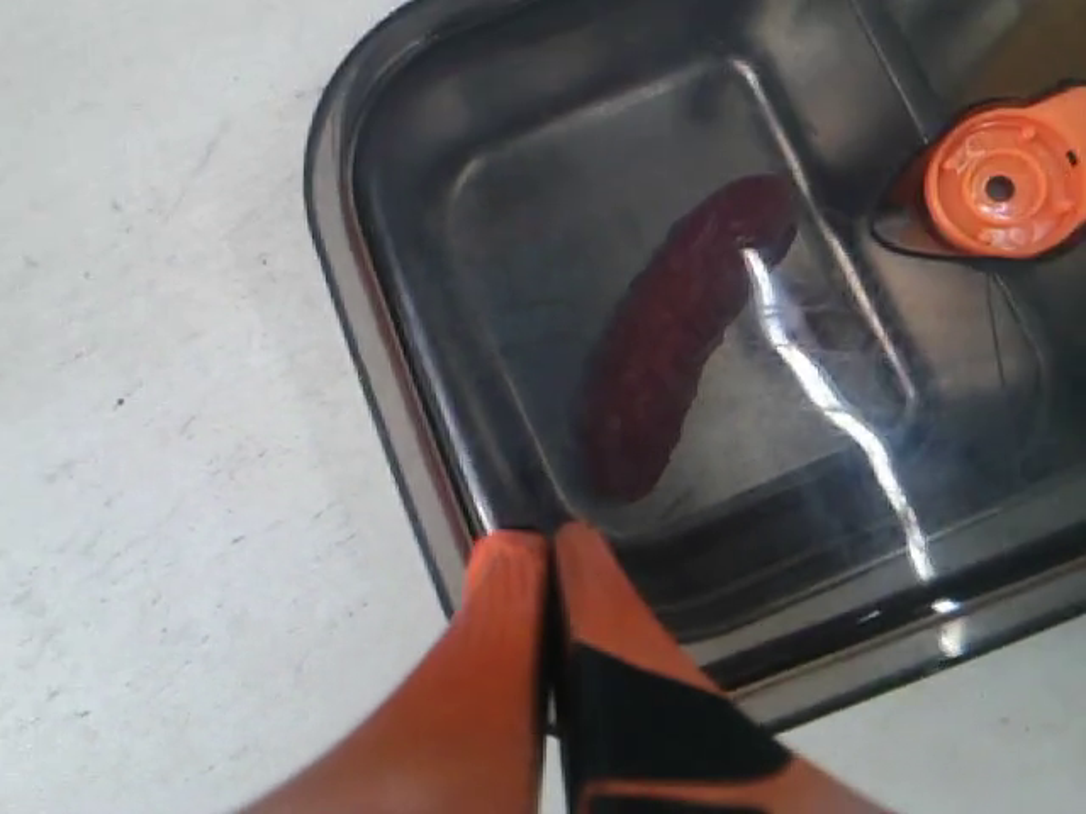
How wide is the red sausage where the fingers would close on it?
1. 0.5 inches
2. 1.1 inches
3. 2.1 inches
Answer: 2. 1.1 inches
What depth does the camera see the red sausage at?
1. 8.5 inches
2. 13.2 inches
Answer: 1. 8.5 inches
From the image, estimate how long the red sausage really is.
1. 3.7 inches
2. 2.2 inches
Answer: 1. 3.7 inches
